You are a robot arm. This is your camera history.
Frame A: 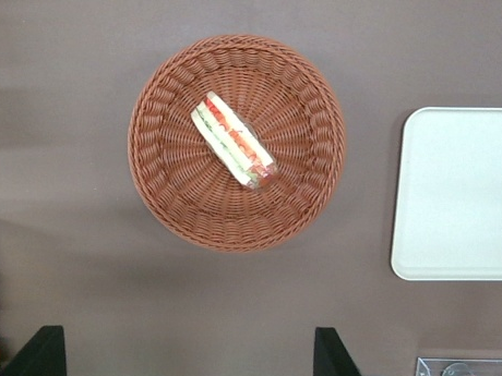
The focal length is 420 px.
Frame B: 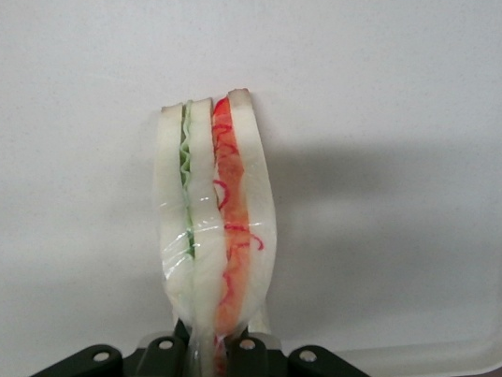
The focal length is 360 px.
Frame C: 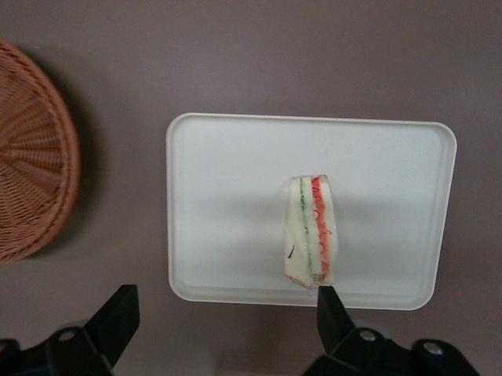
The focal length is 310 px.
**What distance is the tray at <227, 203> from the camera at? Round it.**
roughly 0.42 metres

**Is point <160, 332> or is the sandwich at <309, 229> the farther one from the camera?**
point <160, 332>

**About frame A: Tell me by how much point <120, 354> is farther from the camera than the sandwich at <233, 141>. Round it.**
roughly 0.15 metres

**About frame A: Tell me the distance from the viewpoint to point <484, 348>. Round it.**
roughly 0.71 metres

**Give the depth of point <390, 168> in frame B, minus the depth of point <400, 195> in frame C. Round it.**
-0.20 metres

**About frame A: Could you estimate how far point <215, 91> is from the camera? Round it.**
roughly 0.60 metres

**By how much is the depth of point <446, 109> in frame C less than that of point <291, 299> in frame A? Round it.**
0.29 metres

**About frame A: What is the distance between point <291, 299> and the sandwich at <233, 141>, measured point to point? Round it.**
roughly 0.29 metres

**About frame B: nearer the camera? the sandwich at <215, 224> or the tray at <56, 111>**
the sandwich

